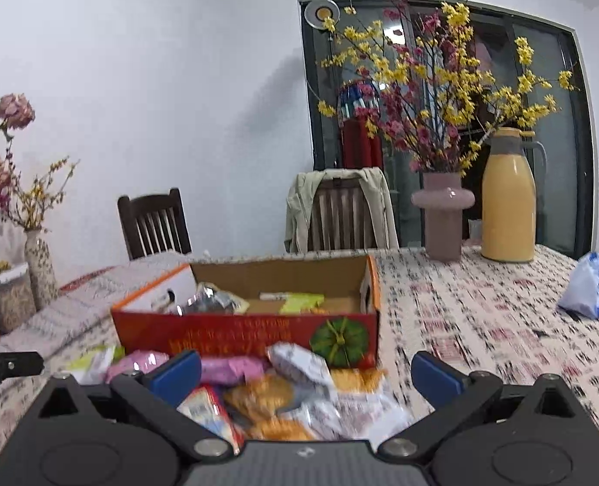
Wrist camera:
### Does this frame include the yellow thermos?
Yep

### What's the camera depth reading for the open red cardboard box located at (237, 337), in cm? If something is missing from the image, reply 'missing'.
32.1

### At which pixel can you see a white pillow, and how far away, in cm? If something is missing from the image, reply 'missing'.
missing

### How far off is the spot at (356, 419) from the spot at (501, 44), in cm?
319.9

